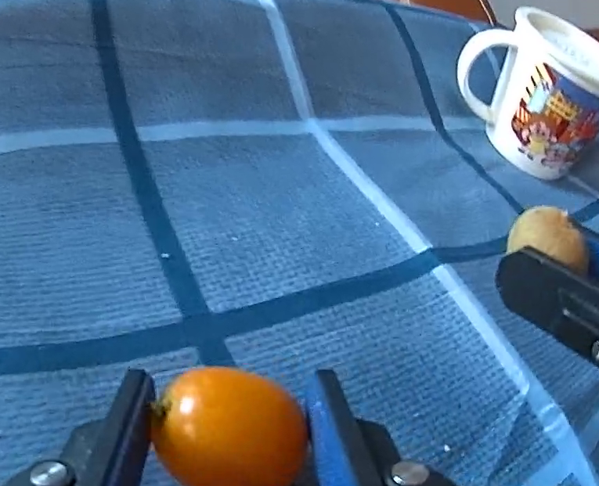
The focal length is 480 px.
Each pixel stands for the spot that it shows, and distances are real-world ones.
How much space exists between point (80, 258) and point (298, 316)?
0.081 meters

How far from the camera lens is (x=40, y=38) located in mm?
198

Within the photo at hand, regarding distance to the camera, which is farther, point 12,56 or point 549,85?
point 549,85

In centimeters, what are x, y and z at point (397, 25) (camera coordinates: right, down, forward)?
(7.4, -15.4, 31.2)

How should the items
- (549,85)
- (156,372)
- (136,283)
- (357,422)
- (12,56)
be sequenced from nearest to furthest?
(357,422), (156,372), (136,283), (12,56), (549,85)

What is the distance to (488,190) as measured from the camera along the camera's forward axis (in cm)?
27.2

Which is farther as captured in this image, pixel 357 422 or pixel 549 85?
pixel 549 85

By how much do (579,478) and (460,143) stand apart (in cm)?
22.4

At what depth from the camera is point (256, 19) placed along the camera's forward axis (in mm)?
260

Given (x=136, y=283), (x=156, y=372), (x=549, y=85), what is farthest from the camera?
(x=549, y=85)

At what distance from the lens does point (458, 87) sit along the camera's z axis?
32.9 centimetres

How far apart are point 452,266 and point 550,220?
0.081 m

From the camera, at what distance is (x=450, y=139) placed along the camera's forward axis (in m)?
0.305

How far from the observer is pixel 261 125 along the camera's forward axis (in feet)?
0.794

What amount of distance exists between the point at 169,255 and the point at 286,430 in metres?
0.090

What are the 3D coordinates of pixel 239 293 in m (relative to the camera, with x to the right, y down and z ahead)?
(-0.021, 0.018, 0.168)

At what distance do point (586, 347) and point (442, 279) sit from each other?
99mm

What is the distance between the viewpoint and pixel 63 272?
0.495 ft

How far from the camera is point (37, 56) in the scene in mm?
195

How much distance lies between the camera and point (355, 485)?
76mm

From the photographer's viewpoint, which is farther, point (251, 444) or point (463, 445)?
point (463, 445)

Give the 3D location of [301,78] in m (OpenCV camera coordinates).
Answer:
(0.003, -0.094, 0.265)

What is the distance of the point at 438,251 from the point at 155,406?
144 mm
